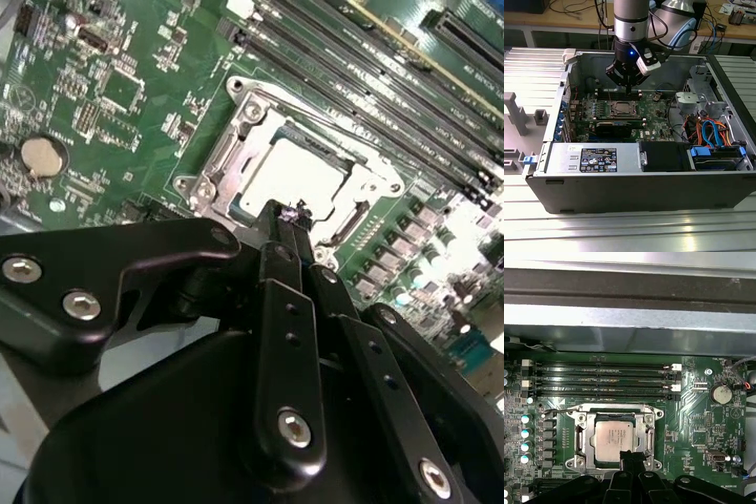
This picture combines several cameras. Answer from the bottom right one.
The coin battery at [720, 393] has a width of 2 cm.
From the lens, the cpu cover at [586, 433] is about 21 cm away.
